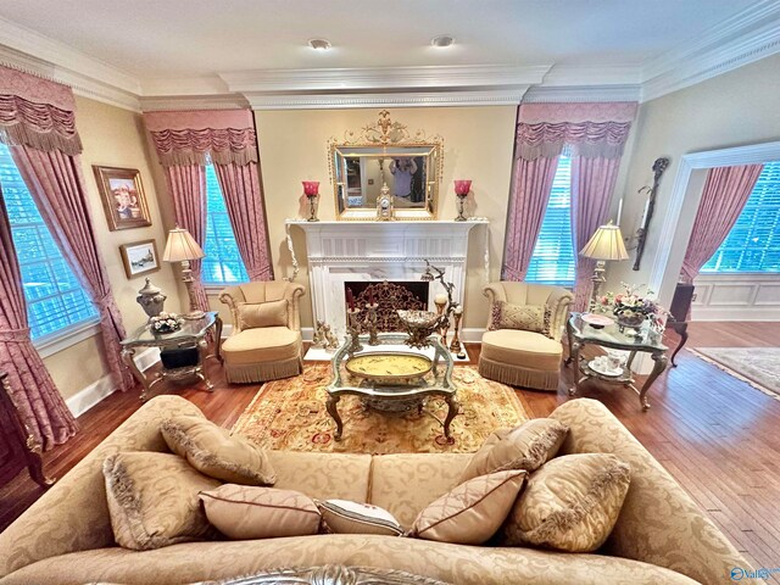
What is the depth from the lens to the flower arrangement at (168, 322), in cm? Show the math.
Opposite edges: (148, 322), (182, 322)
Actual size across the line of sight ~ 31.5 cm
Apparent size = 182 - 148 = 34 px
Focal length ~ 320 px
Depth = focal length * actual size / apparent size = 320 * 31.5 / 34 = 296.5 cm
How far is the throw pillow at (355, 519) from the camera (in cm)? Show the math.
Opposite edges: (322, 523), (402, 526)
Actual size across the line of sight ~ 28.8 cm
Apparent size = sqrt((402 - 322)**2 + (526 - 523)**2) = 80 px
Depth = focal length * actual size / apparent size = 320 * 28.8 / 80 = 115.2 cm
